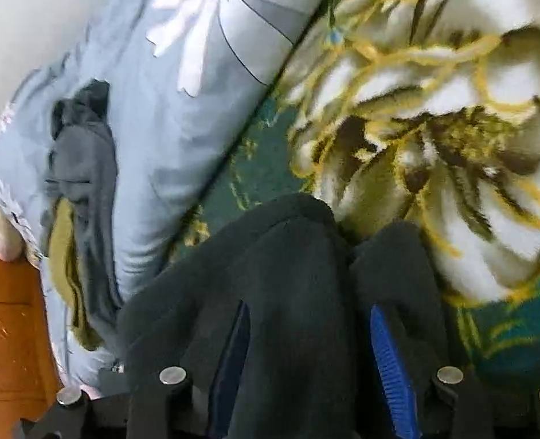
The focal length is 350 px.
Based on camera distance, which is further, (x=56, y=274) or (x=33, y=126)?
(x=33, y=126)

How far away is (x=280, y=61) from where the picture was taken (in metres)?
0.21

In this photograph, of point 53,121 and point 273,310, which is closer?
point 273,310

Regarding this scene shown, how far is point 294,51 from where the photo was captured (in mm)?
209

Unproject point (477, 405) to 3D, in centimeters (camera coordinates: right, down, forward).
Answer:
(4.4, 4.1, 5.9)

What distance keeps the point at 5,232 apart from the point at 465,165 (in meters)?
1.43

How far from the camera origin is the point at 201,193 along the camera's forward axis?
0.29m

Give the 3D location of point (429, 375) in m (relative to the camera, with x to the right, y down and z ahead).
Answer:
(0.038, 0.038, 0.073)

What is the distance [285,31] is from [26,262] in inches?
59.84

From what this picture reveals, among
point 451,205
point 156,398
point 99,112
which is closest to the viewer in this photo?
point 156,398

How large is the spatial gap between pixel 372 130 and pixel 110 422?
157mm

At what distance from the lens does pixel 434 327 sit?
115 mm

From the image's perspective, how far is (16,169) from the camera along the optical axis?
0.83m

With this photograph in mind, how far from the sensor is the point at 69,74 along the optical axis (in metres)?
0.99

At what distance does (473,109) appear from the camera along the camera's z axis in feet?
0.40

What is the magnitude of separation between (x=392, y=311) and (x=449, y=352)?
4.7 cm

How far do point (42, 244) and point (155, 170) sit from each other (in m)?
0.48

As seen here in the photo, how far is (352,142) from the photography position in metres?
0.17

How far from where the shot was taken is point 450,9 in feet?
0.42

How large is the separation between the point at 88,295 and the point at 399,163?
1.243 feet

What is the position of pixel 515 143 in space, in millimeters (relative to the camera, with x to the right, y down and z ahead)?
(91, -29, 106)

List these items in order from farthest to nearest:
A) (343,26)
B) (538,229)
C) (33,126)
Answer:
(33,126) → (343,26) → (538,229)

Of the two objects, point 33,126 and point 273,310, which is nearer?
point 273,310
